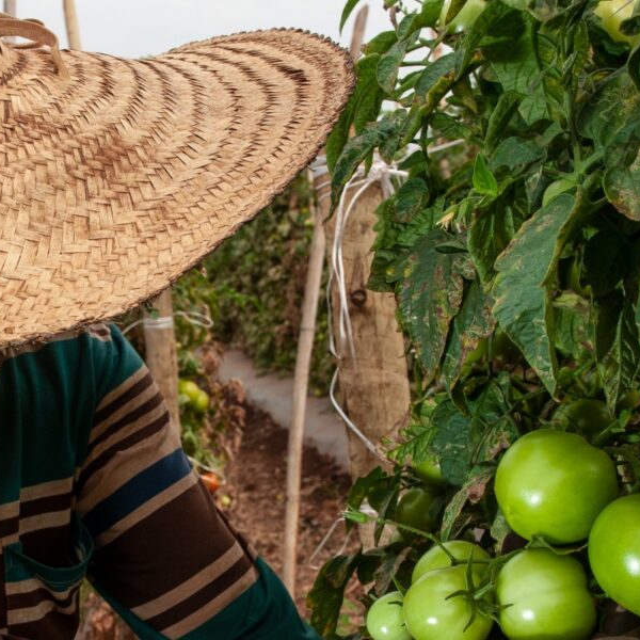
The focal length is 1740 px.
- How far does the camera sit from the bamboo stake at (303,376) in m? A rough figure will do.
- ~2.4 m
